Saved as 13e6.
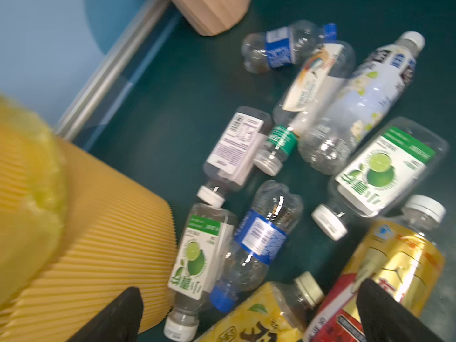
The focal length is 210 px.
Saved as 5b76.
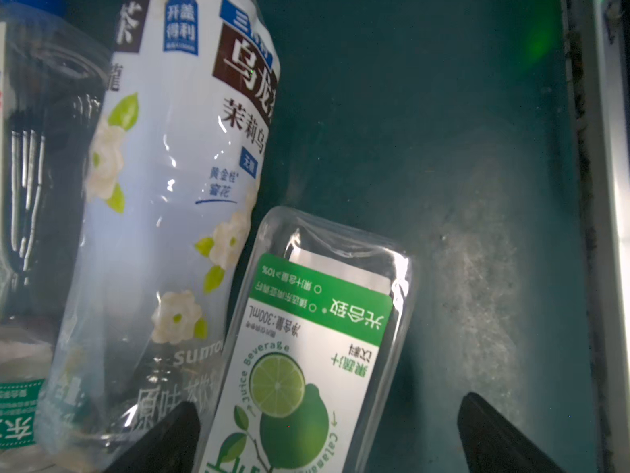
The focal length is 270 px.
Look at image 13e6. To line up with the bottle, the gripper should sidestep right.
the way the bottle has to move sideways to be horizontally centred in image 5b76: right.
